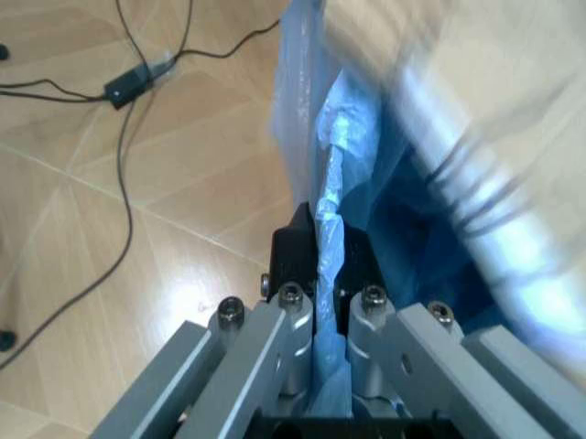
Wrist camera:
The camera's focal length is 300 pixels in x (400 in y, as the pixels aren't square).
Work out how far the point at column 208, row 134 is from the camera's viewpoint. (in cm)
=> 90.4
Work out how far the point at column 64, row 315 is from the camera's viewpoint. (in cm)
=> 68.6
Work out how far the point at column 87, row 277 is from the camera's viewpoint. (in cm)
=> 71.9
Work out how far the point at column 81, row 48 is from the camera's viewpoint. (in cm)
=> 87.8
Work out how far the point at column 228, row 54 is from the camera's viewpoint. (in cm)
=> 100.4
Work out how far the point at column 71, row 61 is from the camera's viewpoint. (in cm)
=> 85.8
